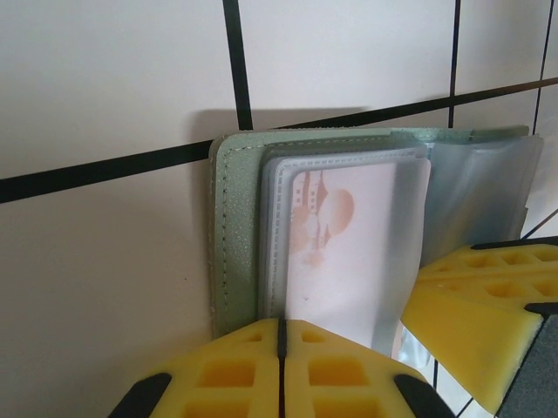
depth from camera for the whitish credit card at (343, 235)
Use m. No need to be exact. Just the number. 0.10
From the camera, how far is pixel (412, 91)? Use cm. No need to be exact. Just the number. 12
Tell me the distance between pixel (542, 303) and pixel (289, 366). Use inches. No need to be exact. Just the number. 3
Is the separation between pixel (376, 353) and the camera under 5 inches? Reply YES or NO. YES.
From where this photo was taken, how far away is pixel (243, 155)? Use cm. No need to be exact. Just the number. 8
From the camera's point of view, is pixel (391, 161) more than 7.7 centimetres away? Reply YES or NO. YES.
